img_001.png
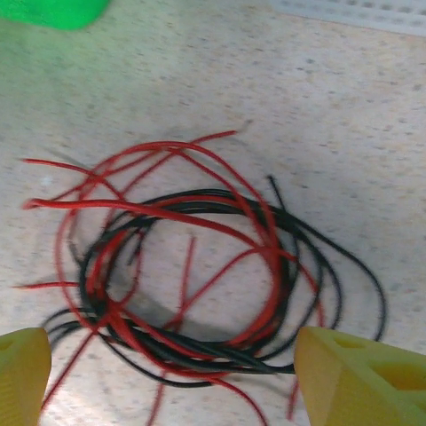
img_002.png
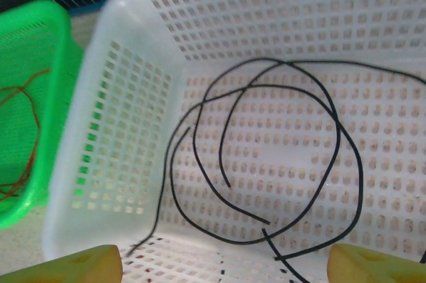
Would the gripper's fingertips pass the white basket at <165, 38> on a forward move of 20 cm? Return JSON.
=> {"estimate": false}
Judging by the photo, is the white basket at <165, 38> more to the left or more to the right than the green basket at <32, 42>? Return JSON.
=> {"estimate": "right"}
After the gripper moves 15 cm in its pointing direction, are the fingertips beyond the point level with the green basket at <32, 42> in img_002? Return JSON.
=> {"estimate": false}
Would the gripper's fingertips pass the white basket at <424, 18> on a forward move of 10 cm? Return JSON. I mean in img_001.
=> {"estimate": false}
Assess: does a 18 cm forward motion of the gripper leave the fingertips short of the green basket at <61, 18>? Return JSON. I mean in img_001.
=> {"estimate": true}
